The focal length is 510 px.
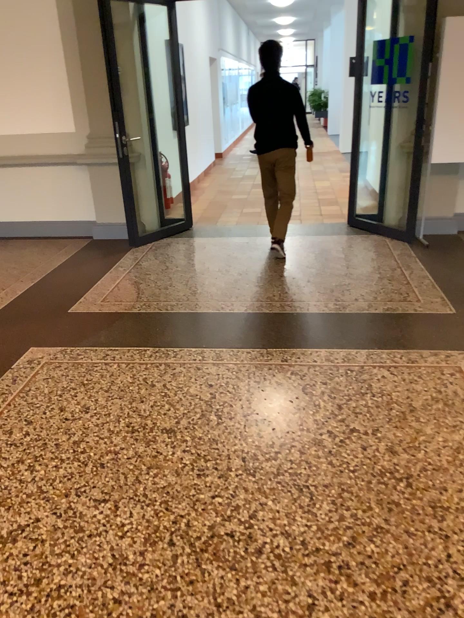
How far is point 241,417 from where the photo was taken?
96.3 inches

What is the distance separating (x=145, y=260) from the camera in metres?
4.77

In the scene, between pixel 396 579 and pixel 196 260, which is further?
pixel 196 260

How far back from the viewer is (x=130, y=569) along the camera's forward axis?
1685 millimetres

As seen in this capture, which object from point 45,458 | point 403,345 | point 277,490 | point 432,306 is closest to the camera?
point 277,490

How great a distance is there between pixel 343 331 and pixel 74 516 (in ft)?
6.50

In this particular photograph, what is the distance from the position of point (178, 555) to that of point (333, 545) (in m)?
0.53

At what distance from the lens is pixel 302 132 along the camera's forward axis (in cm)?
463

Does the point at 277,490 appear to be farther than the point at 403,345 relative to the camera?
No

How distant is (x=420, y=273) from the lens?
419 centimetres

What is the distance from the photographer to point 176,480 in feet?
6.79

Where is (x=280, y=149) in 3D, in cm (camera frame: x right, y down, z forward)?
(44, -135, 454)

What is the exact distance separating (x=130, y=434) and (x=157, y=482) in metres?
0.36

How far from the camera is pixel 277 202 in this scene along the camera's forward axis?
4.66 m

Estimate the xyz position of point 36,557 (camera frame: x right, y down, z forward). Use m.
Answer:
(-0.67, 0.88, 1.75)

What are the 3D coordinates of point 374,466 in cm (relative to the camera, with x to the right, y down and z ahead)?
(59, 67, 210)

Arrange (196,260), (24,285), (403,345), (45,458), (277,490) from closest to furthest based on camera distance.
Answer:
(277,490), (45,458), (403,345), (24,285), (196,260)

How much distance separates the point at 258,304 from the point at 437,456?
71.8 inches

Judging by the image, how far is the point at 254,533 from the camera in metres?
1.81

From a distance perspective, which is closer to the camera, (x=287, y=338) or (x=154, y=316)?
(x=287, y=338)

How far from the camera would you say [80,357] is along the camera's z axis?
3.08 meters

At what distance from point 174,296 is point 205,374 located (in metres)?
1.21

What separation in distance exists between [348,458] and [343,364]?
2.63ft
